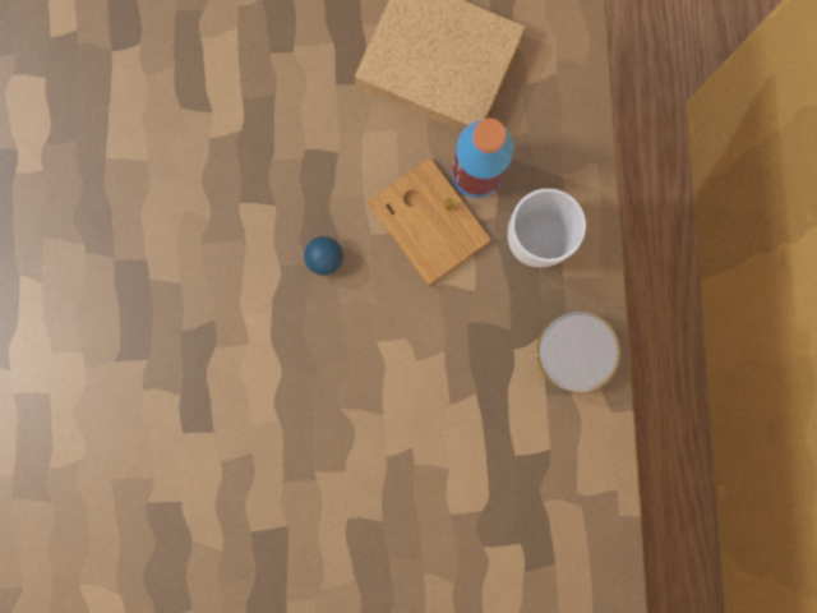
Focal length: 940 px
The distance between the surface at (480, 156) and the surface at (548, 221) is 6.2 inches.
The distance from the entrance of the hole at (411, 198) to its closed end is 0.3 inches.
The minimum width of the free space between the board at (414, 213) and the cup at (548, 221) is 0.7 inches.
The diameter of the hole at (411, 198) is 0.8 inches.
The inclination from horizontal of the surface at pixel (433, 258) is 0 degrees.
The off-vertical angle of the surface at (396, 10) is 90 degrees.
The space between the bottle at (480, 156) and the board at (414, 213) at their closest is 0.2 inches.
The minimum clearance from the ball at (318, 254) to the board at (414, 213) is 2.1 inches.
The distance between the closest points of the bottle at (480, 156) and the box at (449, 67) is 0.4 inches.
